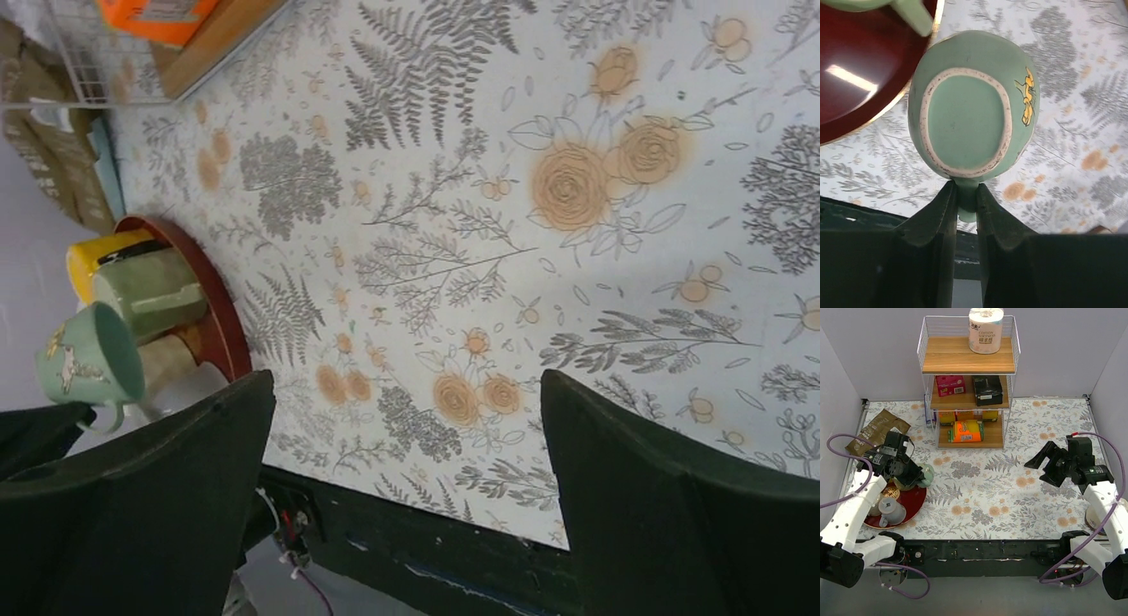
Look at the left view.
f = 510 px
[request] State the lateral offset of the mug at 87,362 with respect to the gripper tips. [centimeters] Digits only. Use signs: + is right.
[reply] -25.7
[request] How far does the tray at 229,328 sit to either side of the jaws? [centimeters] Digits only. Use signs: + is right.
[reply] -19.0
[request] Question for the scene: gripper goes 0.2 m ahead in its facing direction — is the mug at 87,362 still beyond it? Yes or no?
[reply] No.
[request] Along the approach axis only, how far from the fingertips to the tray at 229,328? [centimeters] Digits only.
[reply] 24.5
